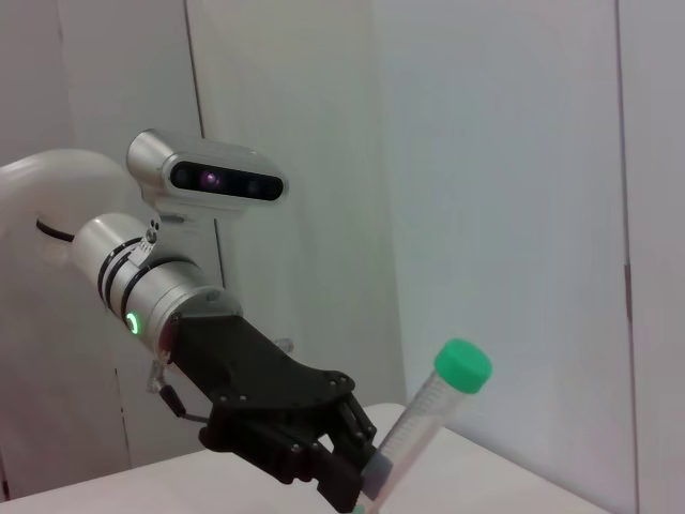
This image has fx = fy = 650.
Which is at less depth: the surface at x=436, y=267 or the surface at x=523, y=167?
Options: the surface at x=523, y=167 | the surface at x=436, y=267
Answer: the surface at x=523, y=167
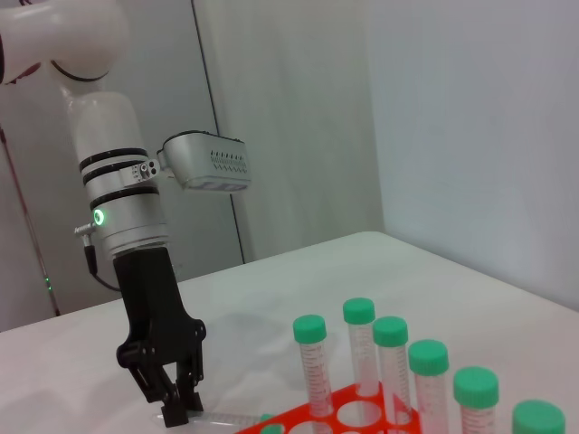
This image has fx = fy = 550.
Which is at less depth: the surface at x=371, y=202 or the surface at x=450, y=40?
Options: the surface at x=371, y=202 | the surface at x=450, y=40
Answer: the surface at x=450, y=40
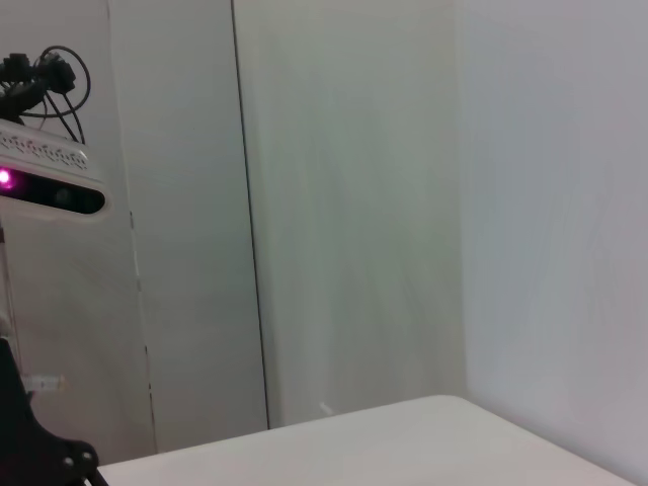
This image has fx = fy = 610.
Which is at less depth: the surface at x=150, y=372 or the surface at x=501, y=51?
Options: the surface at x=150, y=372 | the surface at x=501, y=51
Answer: the surface at x=501, y=51
